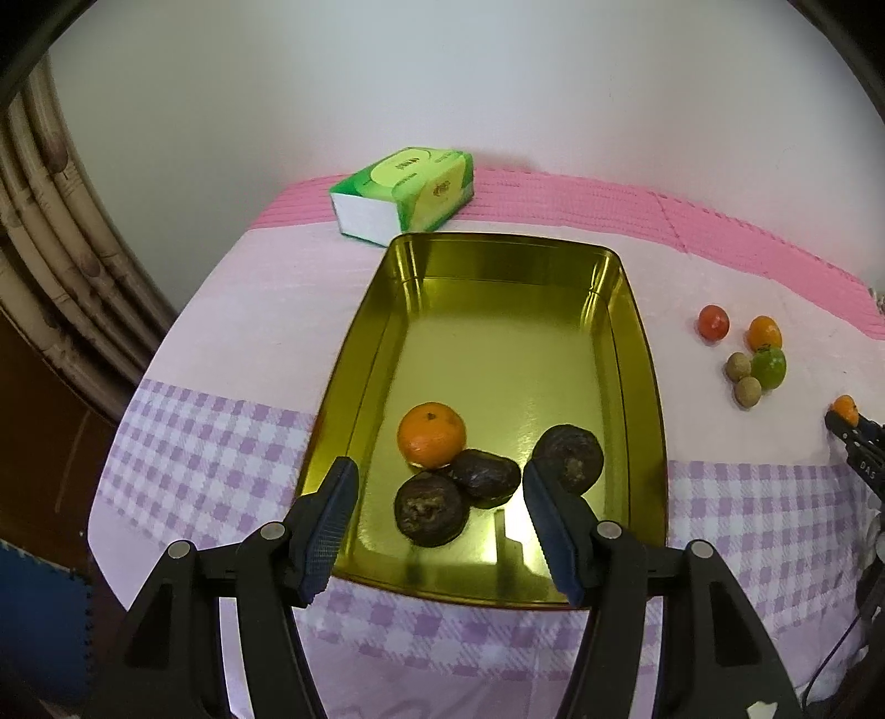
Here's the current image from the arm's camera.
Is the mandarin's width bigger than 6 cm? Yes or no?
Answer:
no
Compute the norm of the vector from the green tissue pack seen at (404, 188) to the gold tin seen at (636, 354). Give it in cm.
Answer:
23.7 cm
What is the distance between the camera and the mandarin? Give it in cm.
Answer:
17.7 cm
